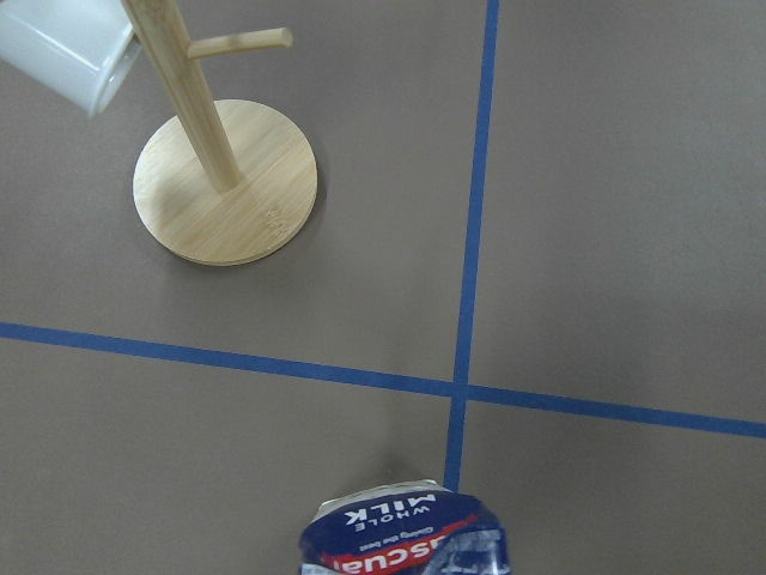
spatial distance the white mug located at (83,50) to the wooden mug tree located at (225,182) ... 13.0cm
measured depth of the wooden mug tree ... 38.0cm
